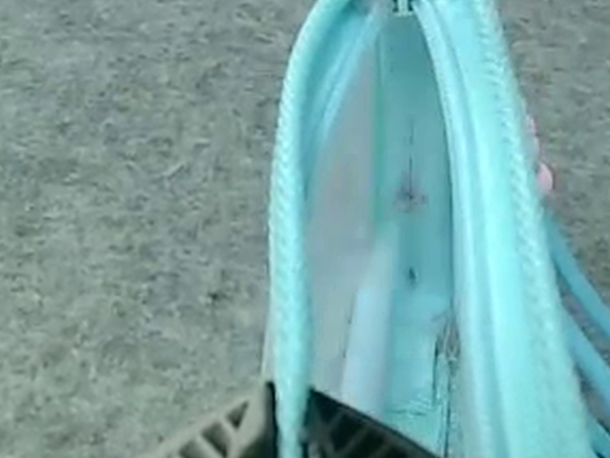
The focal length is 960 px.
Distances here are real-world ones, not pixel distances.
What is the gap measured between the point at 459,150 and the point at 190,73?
319 mm

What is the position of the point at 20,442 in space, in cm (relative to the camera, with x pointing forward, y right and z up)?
(33.6, -9.7, -7.3)

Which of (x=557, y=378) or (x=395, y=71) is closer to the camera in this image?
(x=557, y=378)

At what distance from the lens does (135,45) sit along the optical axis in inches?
18.65

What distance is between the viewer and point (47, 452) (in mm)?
333

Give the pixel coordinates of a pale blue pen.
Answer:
[374, 324]

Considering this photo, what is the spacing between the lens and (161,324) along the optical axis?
36.9cm

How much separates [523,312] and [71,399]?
0.244 meters

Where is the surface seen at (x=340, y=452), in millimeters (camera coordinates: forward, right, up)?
(121, 4, -28)

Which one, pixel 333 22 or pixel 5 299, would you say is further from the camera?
pixel 5 299

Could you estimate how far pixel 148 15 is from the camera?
49.0cm

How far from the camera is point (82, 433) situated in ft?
1.112

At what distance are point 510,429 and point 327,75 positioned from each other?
3.05 inches

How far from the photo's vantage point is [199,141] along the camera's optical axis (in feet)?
1.419

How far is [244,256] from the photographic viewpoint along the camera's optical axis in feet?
1.289

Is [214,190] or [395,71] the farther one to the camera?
[214,190]

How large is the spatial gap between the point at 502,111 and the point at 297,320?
0.164 ft

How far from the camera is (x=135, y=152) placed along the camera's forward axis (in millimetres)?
427
